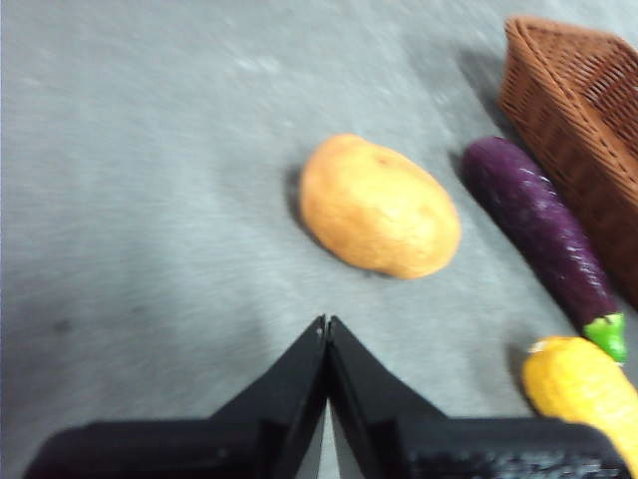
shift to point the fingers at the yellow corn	Right 4.8 inches; down 2.9 inches.
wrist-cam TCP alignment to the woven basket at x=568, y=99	Right 7.3 inches; up 2.0 inches.
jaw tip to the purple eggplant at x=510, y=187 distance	8.8 inches.
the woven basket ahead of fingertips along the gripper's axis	9.8 inches.
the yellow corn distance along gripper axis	2.8 inches.
